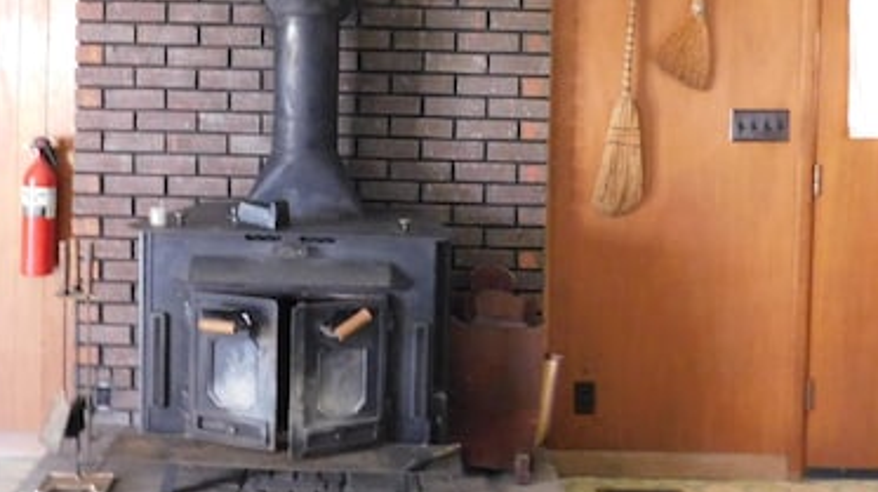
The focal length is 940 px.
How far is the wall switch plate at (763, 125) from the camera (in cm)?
292.4
